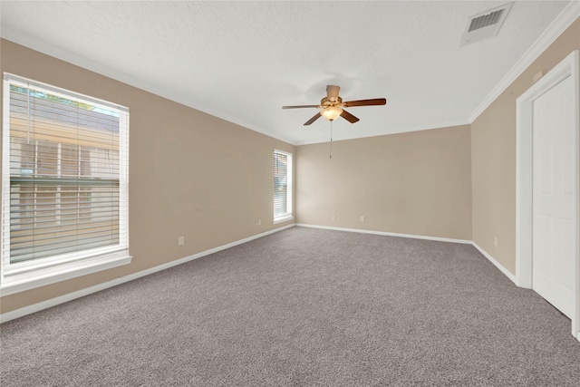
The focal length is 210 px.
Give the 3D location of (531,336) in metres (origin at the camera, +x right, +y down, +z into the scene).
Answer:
(1.84, 1.09, 1.56)

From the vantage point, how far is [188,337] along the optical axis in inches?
62.5

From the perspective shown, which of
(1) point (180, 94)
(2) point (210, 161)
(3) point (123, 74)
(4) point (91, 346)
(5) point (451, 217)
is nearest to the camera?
(4) point (91, 346)

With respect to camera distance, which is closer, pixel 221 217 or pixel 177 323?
pixel 177 323

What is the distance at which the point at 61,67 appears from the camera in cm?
208

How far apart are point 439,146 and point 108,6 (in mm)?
5335

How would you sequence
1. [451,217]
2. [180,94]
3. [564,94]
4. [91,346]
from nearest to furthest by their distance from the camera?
[91,346] → [564,94] → [180,94] → [451,217]

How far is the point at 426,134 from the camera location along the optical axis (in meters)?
4.46

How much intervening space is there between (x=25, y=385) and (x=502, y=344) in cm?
310

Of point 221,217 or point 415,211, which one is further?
point 415,211

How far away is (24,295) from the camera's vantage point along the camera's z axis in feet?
6.11

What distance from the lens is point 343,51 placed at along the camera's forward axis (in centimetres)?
200

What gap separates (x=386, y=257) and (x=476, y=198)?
217cm

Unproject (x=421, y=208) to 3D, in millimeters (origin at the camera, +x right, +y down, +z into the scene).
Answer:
(2920, 321, 4543)

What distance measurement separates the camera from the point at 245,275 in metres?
2.73

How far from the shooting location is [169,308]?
1981 millimetres

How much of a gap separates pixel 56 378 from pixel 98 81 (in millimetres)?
2733

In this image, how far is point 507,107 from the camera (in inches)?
103

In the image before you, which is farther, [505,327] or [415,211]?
[415,211]

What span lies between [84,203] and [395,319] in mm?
3371

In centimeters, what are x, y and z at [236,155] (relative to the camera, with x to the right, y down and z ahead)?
(-107, -76, 408)

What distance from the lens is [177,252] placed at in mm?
3090

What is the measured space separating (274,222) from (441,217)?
3742mm
